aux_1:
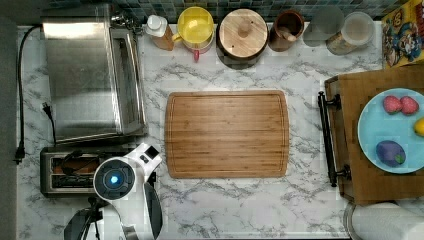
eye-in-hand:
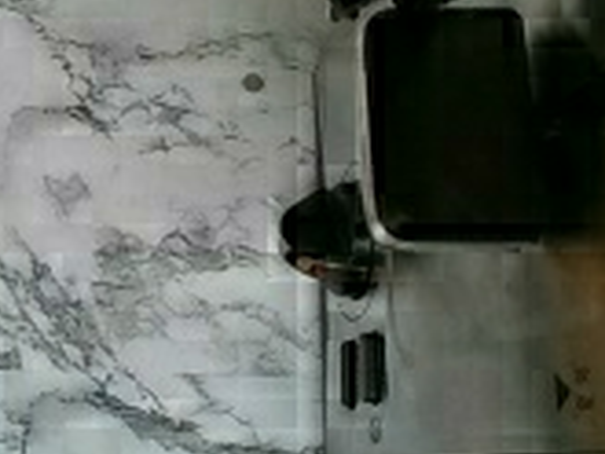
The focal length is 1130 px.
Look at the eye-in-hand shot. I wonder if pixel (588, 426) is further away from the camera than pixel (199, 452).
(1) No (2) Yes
1
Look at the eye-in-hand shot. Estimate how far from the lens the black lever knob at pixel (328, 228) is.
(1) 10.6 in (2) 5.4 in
1
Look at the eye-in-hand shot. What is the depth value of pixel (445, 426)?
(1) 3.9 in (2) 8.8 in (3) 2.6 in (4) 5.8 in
2
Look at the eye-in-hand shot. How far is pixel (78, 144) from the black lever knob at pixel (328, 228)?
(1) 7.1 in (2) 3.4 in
2
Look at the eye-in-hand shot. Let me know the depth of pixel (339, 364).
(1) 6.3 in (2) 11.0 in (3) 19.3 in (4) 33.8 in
2
